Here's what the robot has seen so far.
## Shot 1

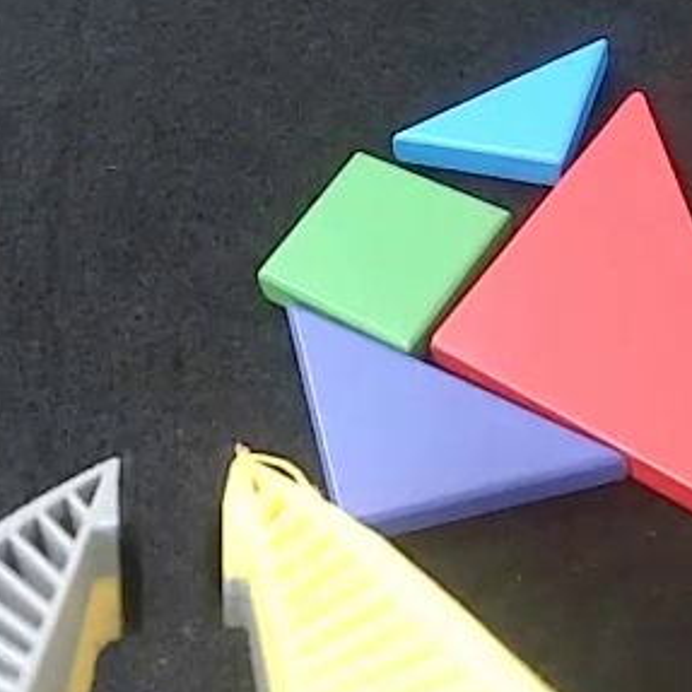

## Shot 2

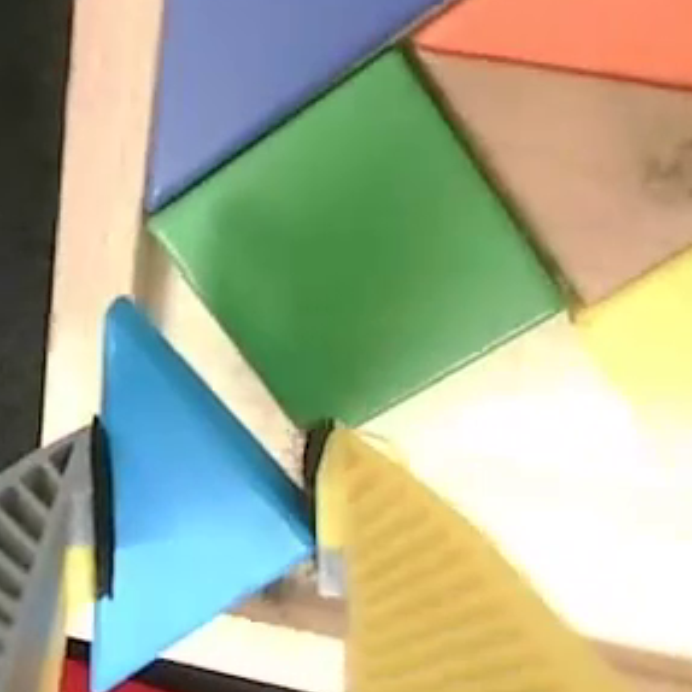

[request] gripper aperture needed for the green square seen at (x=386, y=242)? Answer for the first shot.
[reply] ~0.034 m
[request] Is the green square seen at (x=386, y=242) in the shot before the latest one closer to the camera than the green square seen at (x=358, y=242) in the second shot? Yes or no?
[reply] no
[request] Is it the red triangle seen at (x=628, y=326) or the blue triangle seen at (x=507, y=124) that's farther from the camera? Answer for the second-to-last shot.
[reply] the blue triangle
